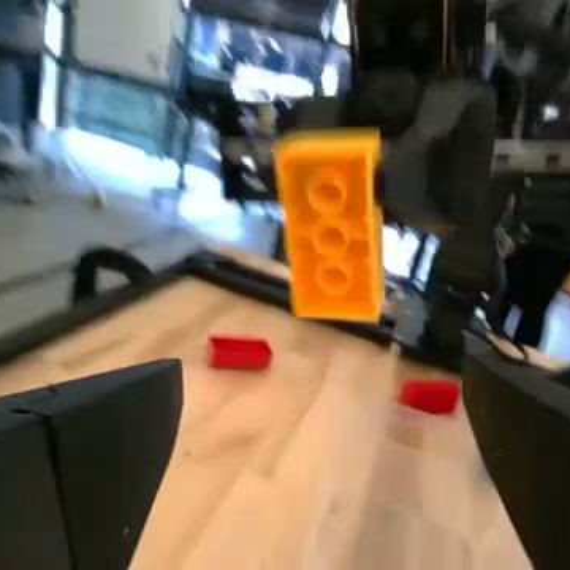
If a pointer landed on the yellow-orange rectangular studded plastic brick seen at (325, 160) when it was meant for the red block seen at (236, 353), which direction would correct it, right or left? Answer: left
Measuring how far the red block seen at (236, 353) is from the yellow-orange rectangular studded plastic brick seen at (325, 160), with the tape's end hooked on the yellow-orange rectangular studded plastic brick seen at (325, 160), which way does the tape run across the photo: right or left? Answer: left
